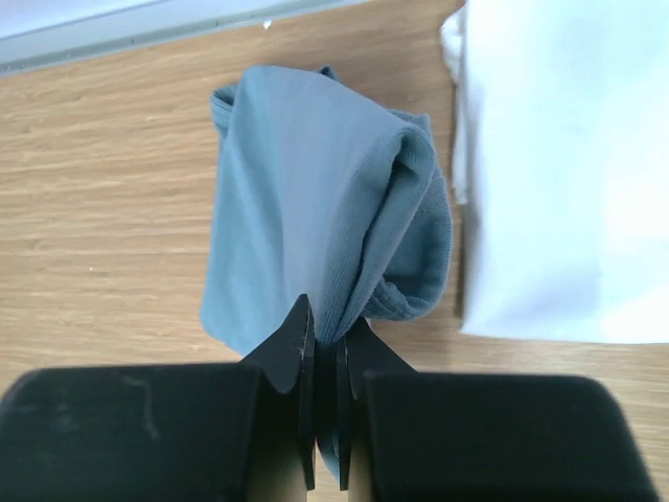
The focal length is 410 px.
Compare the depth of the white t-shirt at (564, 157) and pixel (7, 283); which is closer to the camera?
The white t-shirt at (564, 157)
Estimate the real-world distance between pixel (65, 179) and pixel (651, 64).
Approximately 458 mm
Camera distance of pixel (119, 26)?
Approximately 348 mm
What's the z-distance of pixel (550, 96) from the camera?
Approximately 231 mm
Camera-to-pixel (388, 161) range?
Approximately 110 mm
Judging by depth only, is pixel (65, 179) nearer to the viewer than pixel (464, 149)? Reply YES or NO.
NO
